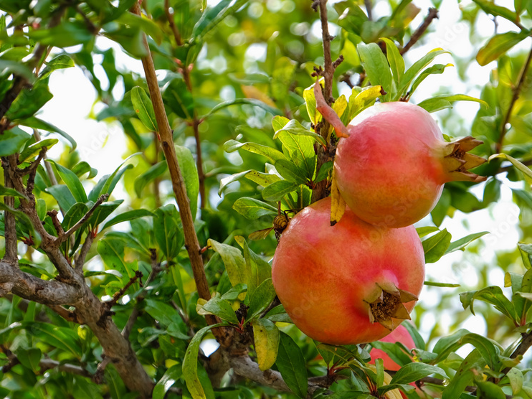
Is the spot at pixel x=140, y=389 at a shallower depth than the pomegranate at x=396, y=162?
No
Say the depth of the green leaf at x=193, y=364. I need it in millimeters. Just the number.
563
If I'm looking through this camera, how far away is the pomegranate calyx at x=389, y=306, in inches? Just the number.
20.8
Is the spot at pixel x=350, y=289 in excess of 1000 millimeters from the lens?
No
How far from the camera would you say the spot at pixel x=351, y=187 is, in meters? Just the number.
0.515
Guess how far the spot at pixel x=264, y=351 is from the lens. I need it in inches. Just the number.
21.9
